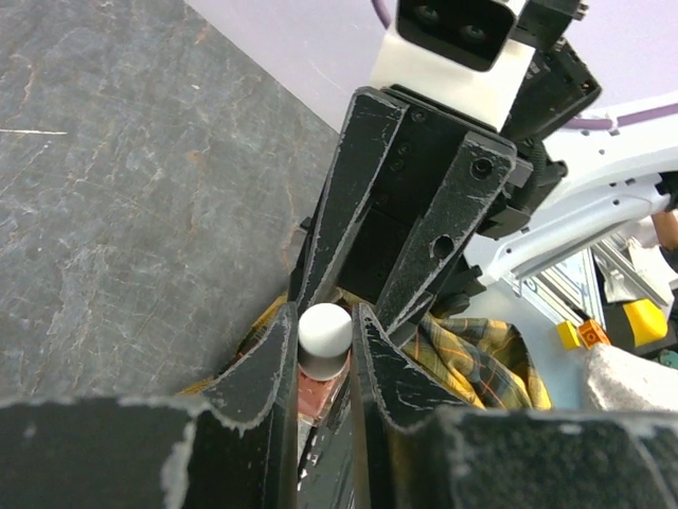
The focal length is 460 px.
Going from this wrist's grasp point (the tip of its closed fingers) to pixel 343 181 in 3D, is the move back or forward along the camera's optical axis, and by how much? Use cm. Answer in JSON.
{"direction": "forward", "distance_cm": 3.3}

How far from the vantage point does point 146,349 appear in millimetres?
401

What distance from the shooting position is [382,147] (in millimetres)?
178

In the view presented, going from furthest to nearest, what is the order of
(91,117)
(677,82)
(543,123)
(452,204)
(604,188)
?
(677,82) → (91,117) → (604,188) → (543,123) → (452,204)

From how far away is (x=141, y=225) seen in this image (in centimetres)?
45.7

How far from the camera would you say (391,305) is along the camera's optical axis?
174 millimetres

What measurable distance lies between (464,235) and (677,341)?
3.863 metres

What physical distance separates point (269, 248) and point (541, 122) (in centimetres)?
36.6

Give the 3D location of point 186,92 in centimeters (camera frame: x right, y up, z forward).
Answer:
(-19.8, 21.1, 59.3)

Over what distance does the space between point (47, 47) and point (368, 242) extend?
489mm

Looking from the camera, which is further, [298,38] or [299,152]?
[298,38]

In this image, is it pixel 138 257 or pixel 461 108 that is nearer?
pixel 461 108

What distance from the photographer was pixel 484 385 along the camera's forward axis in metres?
0.524

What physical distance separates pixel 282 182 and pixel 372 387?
0.557 metres

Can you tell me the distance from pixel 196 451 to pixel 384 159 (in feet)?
0.510

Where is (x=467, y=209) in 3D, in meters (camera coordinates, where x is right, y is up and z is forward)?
(0.049, 0.017, 0.175)

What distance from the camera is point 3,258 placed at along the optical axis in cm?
36.7

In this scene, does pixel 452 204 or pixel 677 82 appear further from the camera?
pixel 677 82

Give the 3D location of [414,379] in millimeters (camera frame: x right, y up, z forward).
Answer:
(14, -23, 86)

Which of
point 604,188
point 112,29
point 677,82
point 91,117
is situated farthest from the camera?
point 677,82

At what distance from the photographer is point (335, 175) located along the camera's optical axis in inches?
7.20

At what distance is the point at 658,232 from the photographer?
4.100 ft

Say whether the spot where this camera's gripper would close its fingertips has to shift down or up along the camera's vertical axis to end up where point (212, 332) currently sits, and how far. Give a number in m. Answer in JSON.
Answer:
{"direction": "down", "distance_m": 0.057}

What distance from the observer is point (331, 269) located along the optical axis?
17.8cm

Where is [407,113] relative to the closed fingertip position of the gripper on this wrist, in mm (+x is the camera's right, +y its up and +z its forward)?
(31, 75, 35)

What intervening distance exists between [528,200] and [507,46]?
0.155 meters

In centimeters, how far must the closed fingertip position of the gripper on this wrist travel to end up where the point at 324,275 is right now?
3.0
